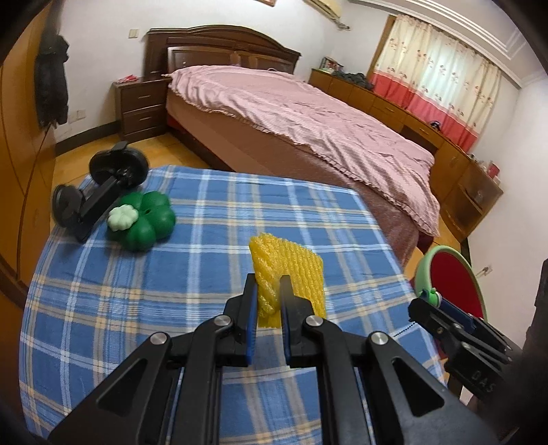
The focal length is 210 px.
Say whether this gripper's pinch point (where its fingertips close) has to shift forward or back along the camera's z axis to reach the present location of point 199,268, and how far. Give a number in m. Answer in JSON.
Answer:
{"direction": "forward", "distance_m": 0.098}

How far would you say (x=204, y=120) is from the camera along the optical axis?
1.123m

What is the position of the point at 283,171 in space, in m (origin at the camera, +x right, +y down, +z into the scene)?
(0.053, -0.242, 0.905)

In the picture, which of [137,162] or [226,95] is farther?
[226,95]

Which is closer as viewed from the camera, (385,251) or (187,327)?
(187,327)

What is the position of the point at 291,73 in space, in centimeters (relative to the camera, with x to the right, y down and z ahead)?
(28.7, -216.0, 238.7)

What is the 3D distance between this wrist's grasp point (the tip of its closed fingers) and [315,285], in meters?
0.037

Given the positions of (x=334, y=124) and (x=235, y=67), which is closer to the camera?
(x=334, y=124)

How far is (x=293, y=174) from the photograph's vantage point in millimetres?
874

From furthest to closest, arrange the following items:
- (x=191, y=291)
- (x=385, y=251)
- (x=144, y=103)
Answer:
(x=144, y=103)
(x=385, y=251)
(x=191, y=291)

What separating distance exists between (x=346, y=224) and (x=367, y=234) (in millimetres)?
44

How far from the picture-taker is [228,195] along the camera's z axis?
12.85 inches

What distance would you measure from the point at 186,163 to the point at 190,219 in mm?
1206

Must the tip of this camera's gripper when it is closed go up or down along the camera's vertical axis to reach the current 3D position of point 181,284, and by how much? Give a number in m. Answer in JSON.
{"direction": "down", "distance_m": 0.028}

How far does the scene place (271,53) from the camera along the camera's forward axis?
1978mm

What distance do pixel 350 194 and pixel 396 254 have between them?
0.456m

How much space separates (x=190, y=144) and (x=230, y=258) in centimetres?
141.8

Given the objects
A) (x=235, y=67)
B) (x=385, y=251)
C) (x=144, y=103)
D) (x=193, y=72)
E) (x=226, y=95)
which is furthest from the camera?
(x=235, y=67)

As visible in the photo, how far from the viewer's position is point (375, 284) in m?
0.273

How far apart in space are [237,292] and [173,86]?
1672 mm

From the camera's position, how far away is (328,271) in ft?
0.888

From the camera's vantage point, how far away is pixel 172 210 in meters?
0.251

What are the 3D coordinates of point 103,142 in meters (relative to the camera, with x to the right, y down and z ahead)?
(-1.461, -0.734, 1.284)

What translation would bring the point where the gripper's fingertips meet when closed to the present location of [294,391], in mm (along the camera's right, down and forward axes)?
(23, 125, 26)

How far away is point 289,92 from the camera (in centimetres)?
153.5

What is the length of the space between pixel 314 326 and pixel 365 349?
0.022 meters

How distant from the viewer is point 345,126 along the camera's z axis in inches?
44.61
